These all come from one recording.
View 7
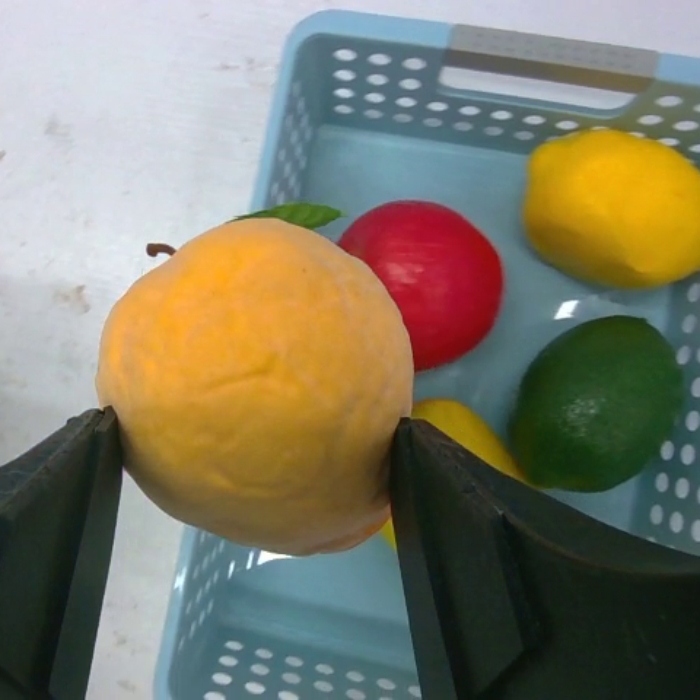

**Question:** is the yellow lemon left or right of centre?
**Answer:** right

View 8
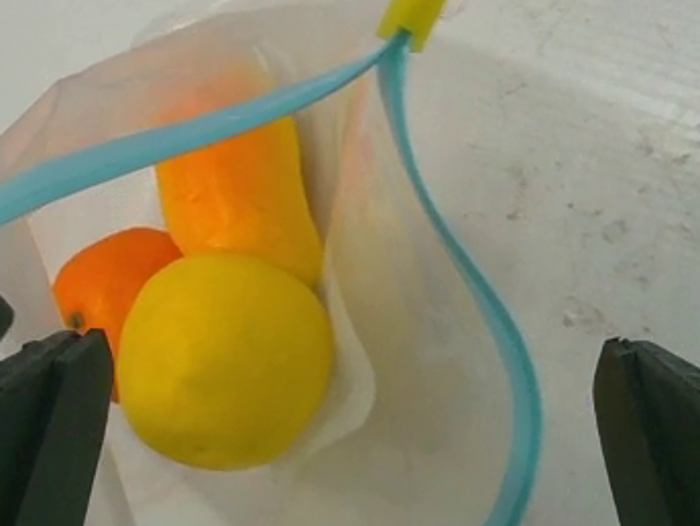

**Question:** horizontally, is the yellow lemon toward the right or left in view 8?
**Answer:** left

